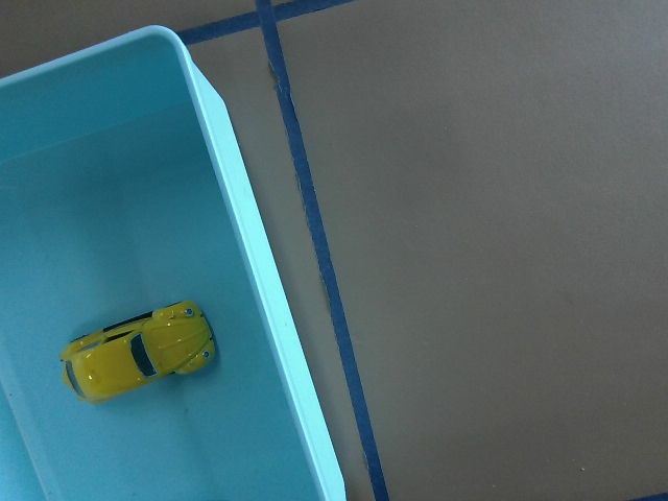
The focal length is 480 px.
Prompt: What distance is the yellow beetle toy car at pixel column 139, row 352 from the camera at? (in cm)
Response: 32.1 centimetres

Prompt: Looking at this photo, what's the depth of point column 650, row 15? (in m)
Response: 0.321 metres

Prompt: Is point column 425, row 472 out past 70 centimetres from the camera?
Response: no

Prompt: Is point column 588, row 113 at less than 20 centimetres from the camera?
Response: no

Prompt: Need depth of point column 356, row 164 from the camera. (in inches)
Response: 13.3 inches

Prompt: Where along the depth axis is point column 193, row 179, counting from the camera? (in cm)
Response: 33.9 centimetres

